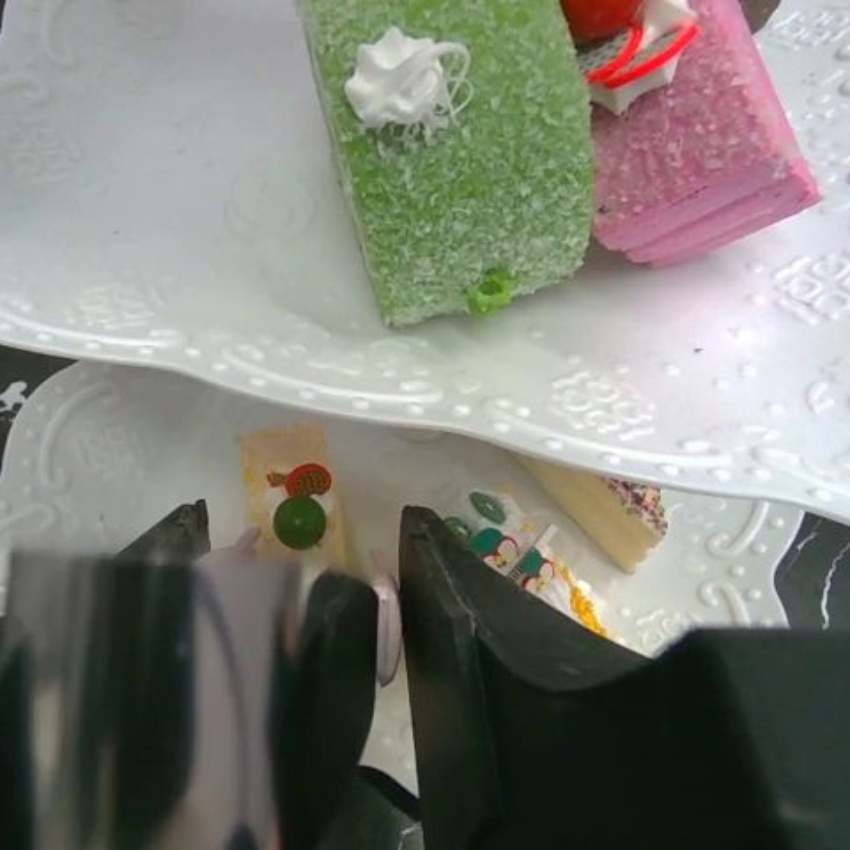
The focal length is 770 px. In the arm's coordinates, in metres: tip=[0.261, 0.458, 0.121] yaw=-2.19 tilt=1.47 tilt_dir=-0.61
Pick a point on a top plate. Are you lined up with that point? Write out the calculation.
Top plate: at (101, 216)
Where the gripper would land if lowered straight down: (299, 523)
Offset right in the image ≈ -0.034 m
Offset up in the image ≈ 0.046 m
Image right, in the arm's axes = (cos(yaw), sin(yaw)) = (cos(-2.19), sin(-2.19)) = (-0.580, -0.814)
Image up, in the arm's axes = (-sin(yaw), cos(yaw)) = (0.814, -0.580)
Move = offset right × image right + offset up × image up = -0.034 × (-0.580, -0.814) + 0.046 × (0.814, -0.580) = (0.057, 0.001) m
Goal = tip + move = (0.261, 0.458) + (0.057, 0.001) = (0.318, 0.459) m
Distance to move = √(0.057² + 0.001²) = 0.057 m
Lined up (within 0.02 m)? 0.057 ≥ 0.02, so no
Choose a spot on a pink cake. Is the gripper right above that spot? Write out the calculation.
Pink cake: at (700, 172)
Where the gripper would land if lowered straight down: (299, 523)
Offset right in the image ≈ 0.063 m
Offset up in the image ≈ 0.020 m
Image right, in the arm's axes = (cos(yaw), sin(yaw)) = (cos(-2.19), sin(-2.19)) = (-0.580, -0.814)
Image up, in the arm's axes = (-sin(yaw), cos(yaw)) = (0.814, -0.580)
Move = offset right × image right + offset up × image up = 0.063 × (-0.580, -0.814) + 0.020 × (0.814, -0.580) = (-0.020, -0.063) m
Goal = tip + move = (0.261, 0.458) + (-0.020, -0.063) = (0.241, 0.395) m
Distance to move = √((-0.020)² + (-0.063)²) = 0.066 m
Lined up (within 0.02 m)? 0.066 ≥ 0.02, so no
